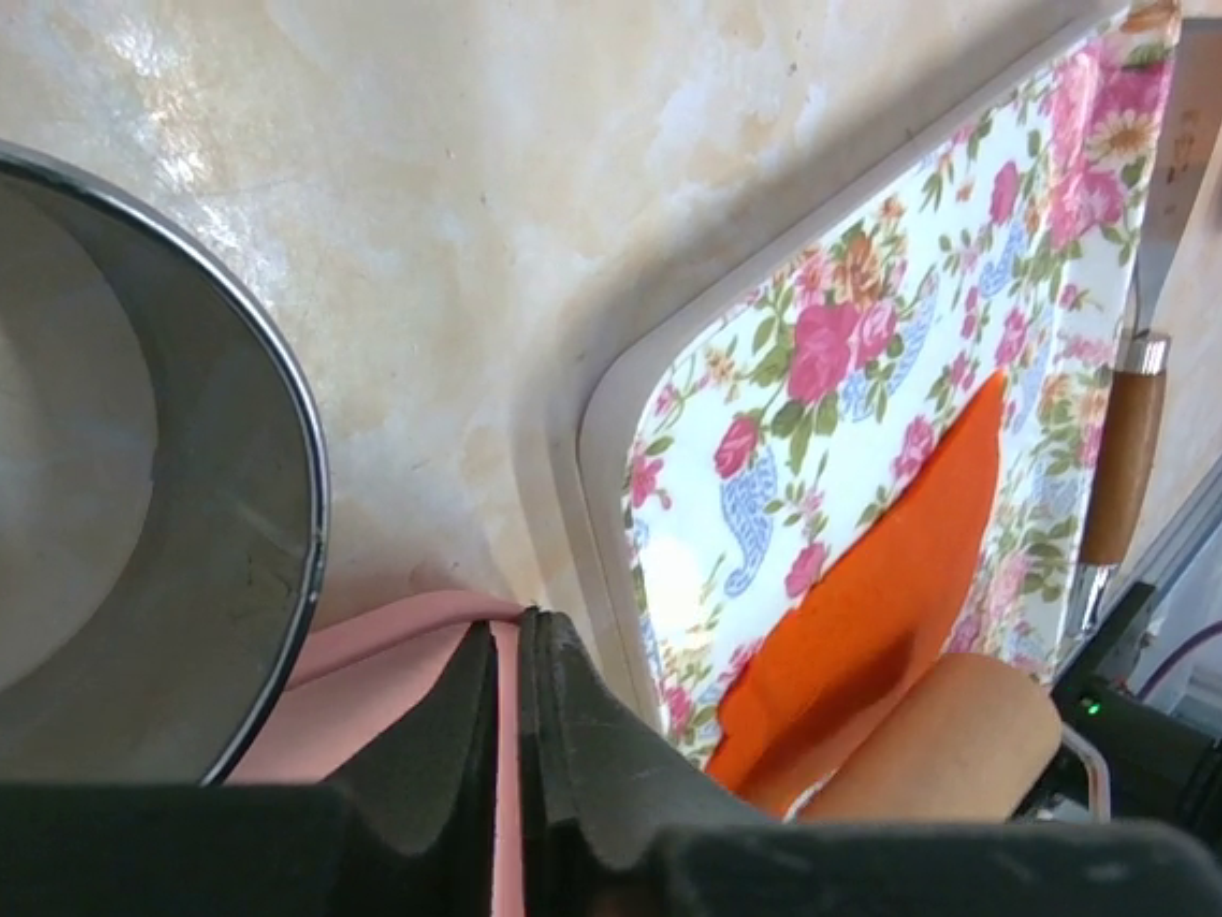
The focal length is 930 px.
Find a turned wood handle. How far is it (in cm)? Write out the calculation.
Pixel: (1132, 413)
Edges: (1106, 563), (1141, 375)
Span in pixels = √((1141 - 1106)² + (563 - 375)²) = 191 px
Real span ≈ 7.3 cm
Depth = focal length · real span / span in pixels = 930 · 7.3 / 191 = 35.5 cm
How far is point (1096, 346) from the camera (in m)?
0.294
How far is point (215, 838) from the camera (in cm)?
3.9
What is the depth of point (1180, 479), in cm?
50.2
